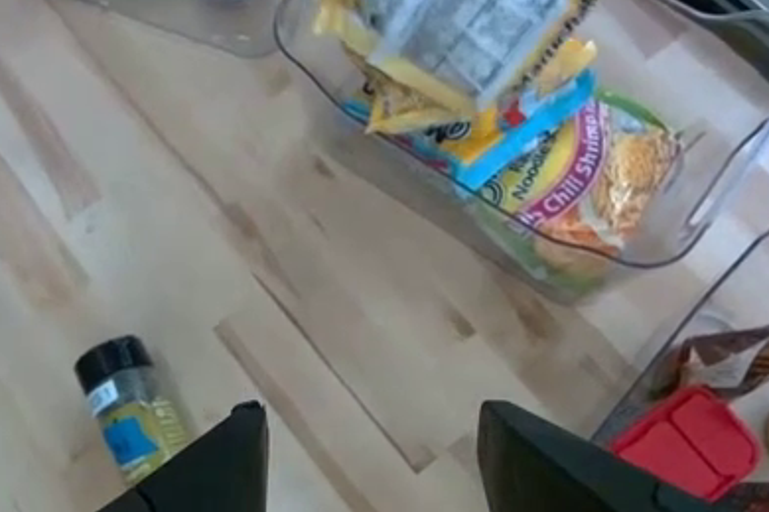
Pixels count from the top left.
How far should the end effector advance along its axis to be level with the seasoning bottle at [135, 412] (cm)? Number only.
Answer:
23.2
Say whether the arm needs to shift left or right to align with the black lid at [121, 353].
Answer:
left
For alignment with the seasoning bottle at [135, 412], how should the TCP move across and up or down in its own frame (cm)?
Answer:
left: 12.0, down: 11.7
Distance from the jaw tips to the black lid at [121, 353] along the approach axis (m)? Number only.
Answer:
0.255
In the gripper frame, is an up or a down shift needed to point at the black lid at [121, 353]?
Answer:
down
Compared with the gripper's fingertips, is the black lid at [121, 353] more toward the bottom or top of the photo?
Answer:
top
